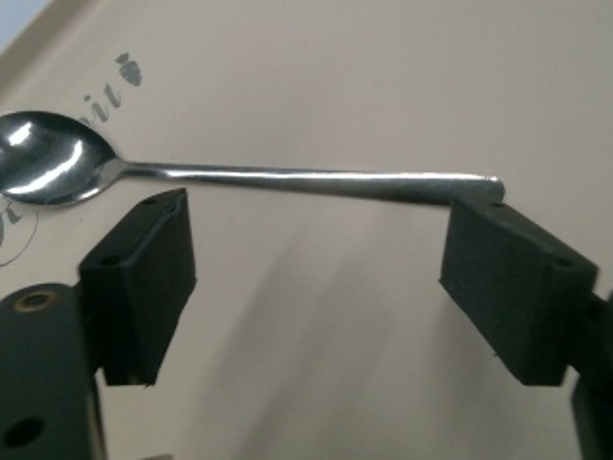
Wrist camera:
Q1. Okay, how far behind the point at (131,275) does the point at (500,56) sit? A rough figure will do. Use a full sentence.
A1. The distance from the camera to the point at (500,56) exceeds that to the point at (131,275) by 3 inches.

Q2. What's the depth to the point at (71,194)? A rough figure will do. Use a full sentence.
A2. The range from the camera to the point at (71,194) is 6 inches.

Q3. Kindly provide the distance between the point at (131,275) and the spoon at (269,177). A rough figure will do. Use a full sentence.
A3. The estimated distance from the spoon at (269,177) to the point at (131,275) is 3 inches.

